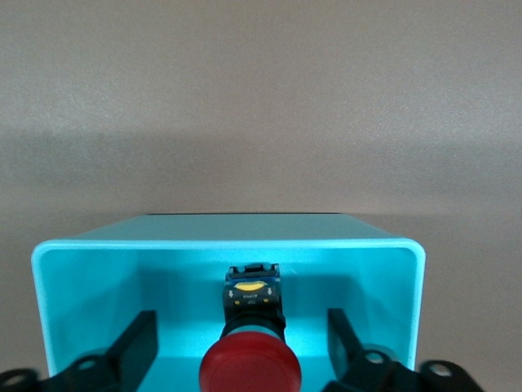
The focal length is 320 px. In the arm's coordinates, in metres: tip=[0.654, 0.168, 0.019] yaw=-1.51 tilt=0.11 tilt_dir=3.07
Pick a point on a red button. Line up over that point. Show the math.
Red button: at (247, 361)
Where the gripper would land: (243, 319)
Error right in the image ≈ 0.006 m
Error up in the image ≈ 0.011 m, after correcting for the viewing angle (in raw pixels, the point is below the landing spot)
Image right, in the arm's axes = (cos(yaw), sin(yaw)) = (cos(-1.51), sin(-1.51)) = (0.061, -0.998)
Image up, in the arm's axes = (-sin(yaw), cos(yaw)) = (0.998, 0.061)
Move = error right * image right + error up * image up = 0.006 * (0.061, -0.998) + 0.011 * (0.998, 0.061) = (0.011, -0.005) m
Target = tip + move = (0.654, 0.168) + (0.011, -0.005) = (0.665, 0.163) m
Distance to move = sqrt(0.011^2 + (-0.005)^2) = 0.012 m
Lined up before the move (within 0.02 m)? 0.012 < 0.02, so yes
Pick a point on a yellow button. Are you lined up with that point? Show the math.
Yellow button: at (245, 286)
Where the gripper would land: (243, 319)
Error right in the image ≈ 0.002 m
Error up in the image ≈ 0.021 m
Image right, in the arm's axes = (cos(yaw), sin(yaw)) = (cos(-1.51), sin(-1.51)) = (0.061, -0.998)
Image up, in the arm's axes = (-sin(yaw), cos(yaw)) = (0.998, 0.061)
Move = error right * image right + error up * image up = 0.002 * (0.061, -0.998) + 0.021 * (0.998, 0.061) = (0.021, -0.001) m
Target = tip + move = (0.654, 0.168) + (0.021, -0.001) = (0.675, 0.167) m
Distance to move = sqrt(0.021^2 + (-0.001)^2) = 0.021 m
Lined up (within 0.02 m)? 0.021 >= 0.02, so no
